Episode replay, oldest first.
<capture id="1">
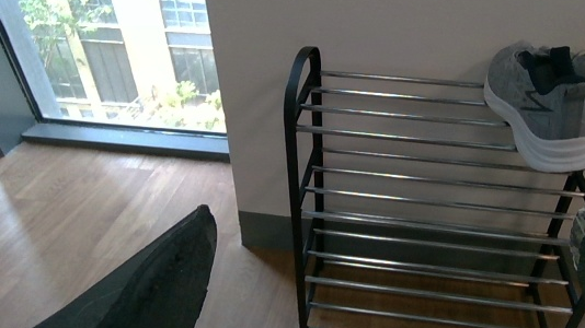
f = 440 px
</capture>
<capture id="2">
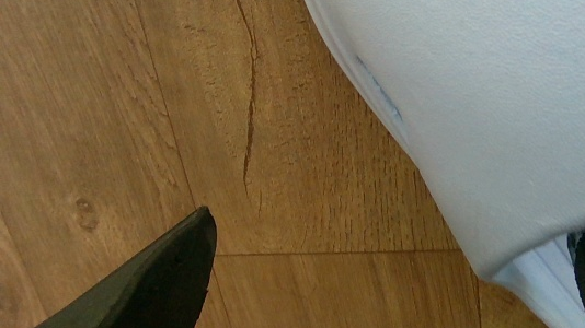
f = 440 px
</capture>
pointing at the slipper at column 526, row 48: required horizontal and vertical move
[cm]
The sideways and vertical offset from the gripper's axis to the slipper at column 526, row 48 is 2 cm to the right and 5 cm up.
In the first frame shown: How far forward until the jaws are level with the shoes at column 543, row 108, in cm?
Depth-wise, along the approach, the shoes at column 543, row 108 lies in front of the fingers by 36 cm.
